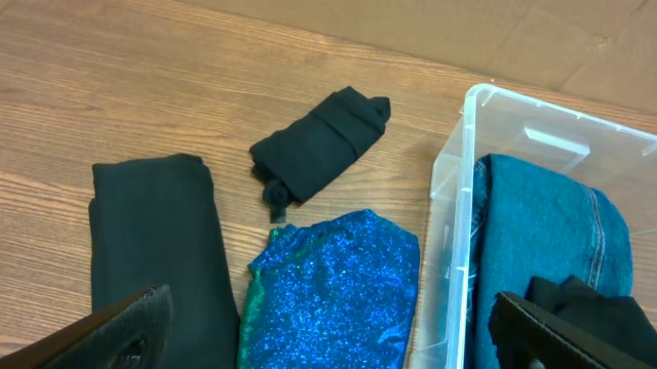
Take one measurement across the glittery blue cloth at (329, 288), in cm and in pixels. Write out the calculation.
Actual size ≈ 17.4 cm
Edges: (249, 287), (417, 291)
Apparent size = sqrt((417 - 249)^2 + (291 - 287)^2) = 168 px
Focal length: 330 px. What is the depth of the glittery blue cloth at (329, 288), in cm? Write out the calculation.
Distance from the camera = focal length * actual size / apparent size = 330 * 17.4 / 168 = 34.2 cm
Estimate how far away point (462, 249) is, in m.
0.294
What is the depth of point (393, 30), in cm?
56.8
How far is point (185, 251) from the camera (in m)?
0.332
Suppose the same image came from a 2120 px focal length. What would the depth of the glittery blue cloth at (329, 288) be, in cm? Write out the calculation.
Distance from the camera = focal length * actual size / apparent size = 2120 * 17.4 / 168 = 219.6 cm
